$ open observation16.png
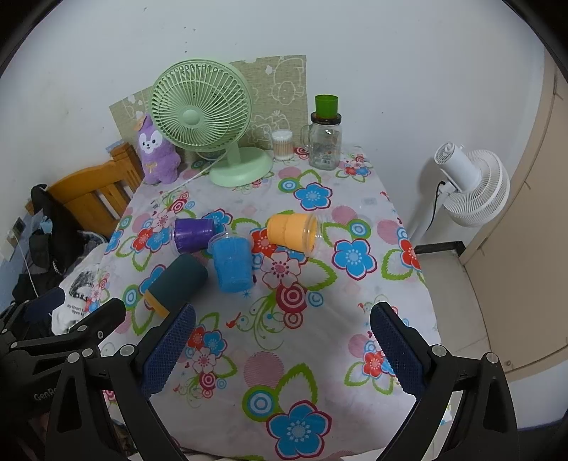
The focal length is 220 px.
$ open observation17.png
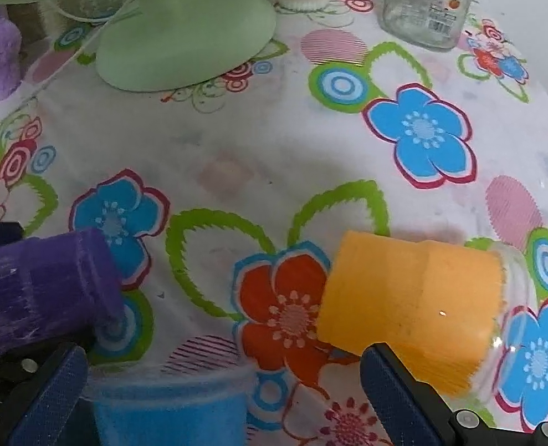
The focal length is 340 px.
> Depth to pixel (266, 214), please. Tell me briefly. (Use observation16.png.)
Roughly 45.0cm from the viewpoint.
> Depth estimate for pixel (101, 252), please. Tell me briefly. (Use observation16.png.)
About 59.9cm.
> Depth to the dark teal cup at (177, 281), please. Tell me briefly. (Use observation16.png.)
31.2cm or so.
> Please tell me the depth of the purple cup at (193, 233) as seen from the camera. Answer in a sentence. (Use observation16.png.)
The camera is 36.9cm from the purple cup at (193, 233).
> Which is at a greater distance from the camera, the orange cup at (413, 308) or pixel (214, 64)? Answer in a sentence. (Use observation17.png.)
Pixel (214, 64) is further.
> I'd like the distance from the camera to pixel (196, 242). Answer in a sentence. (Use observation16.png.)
I'd estimate 37.4cm.
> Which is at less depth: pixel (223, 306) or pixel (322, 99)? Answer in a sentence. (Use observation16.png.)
It's pixel (223, 306).
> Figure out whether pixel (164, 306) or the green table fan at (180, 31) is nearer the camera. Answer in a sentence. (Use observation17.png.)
That would be pixel (164, 306).
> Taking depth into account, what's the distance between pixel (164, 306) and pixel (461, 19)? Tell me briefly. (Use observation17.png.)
About 31.8cm, straight-line.
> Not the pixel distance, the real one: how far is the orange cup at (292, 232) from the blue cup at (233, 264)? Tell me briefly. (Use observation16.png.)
Somewhere around 10.5cm.
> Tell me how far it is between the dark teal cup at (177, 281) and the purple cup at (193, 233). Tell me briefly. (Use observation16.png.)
Straight line: 9.6cm.
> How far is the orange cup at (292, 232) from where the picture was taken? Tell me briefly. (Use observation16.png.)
Roughly 34.3cm.
